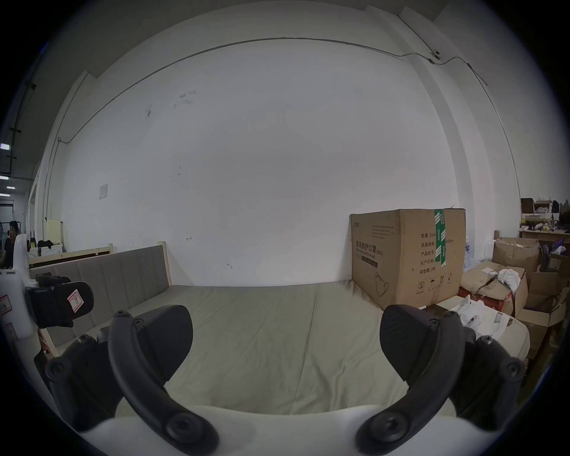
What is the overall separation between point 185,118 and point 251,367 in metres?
1.85

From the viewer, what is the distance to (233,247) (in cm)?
120.9

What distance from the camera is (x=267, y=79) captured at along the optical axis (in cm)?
116.2

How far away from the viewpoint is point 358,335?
53.4cm

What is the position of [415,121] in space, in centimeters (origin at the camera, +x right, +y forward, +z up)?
(133.7, 114.5, 109.3)

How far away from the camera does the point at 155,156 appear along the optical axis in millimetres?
1185

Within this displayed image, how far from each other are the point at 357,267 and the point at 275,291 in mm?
589

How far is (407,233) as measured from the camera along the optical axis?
23.26 inches

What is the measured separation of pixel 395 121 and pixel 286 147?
1102 mm

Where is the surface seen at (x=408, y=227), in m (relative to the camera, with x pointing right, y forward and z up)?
(0.522, 0.590, 0.005)

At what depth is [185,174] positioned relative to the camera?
46.93 inches

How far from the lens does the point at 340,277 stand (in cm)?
121.4

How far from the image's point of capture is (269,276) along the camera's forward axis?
47.76 inches

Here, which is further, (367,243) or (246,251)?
(246,251)

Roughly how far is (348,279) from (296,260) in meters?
0.44

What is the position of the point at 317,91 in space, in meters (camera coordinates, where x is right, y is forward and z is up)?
(0.289, 1.157, 1.210)

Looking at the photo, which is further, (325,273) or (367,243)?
(325,273)

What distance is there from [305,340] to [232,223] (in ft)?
3.03

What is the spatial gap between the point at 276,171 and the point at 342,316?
1.02m

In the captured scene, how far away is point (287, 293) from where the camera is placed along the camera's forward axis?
3.443ft

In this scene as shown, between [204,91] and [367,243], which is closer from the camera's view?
[367,243]
